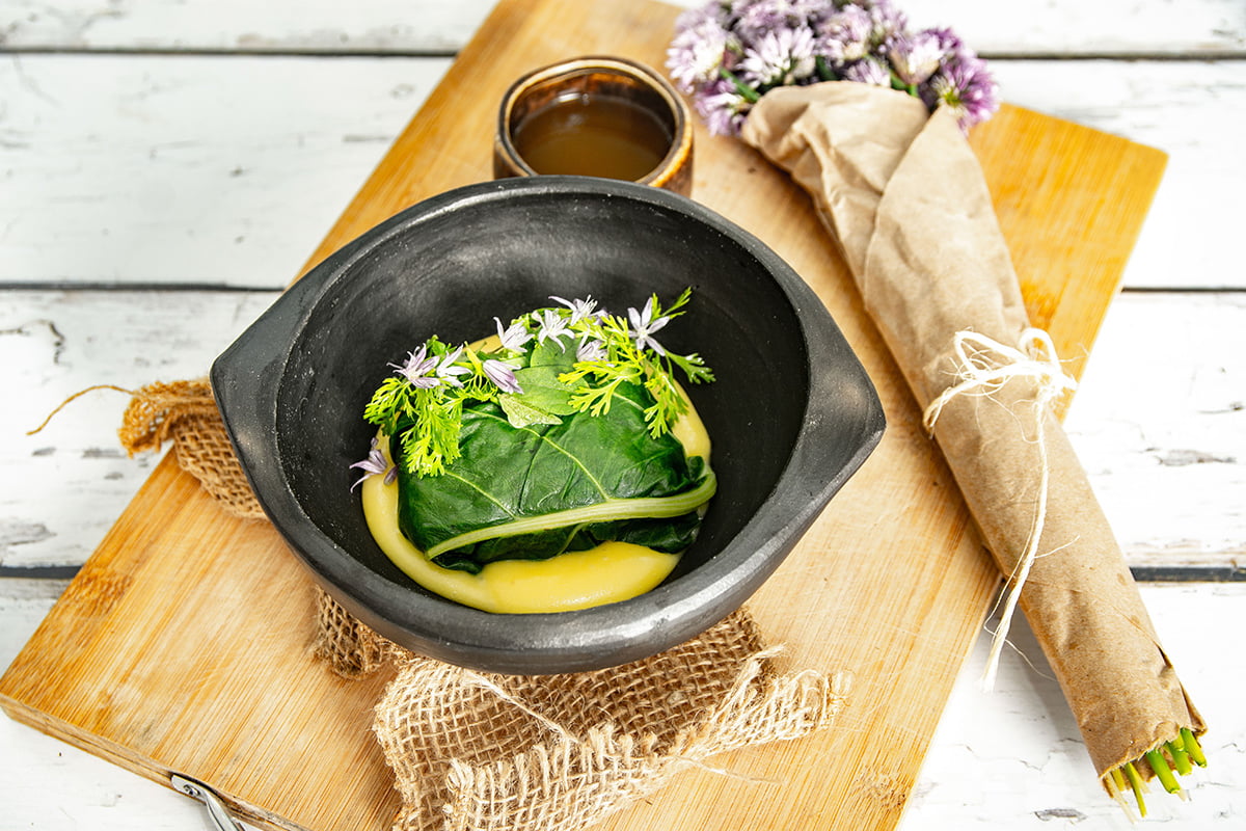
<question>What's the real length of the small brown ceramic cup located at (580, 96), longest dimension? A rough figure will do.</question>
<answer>roughly 0.07 metres</answer>
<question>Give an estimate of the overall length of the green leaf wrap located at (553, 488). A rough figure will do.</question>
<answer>roughly 0.09 metres</answer>
